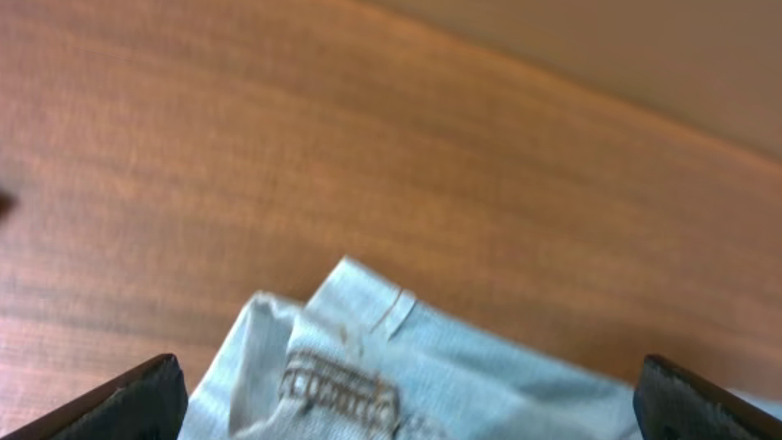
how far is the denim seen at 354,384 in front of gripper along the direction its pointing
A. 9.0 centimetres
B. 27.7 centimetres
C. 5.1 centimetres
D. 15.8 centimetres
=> C. 5.1 centimetres
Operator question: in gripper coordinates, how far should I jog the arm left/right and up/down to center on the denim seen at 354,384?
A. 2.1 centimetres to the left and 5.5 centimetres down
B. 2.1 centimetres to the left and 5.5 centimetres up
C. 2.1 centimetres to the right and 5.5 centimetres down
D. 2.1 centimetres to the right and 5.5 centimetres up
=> A. 2.1 centimetres to the left and 5.5 centimetres down
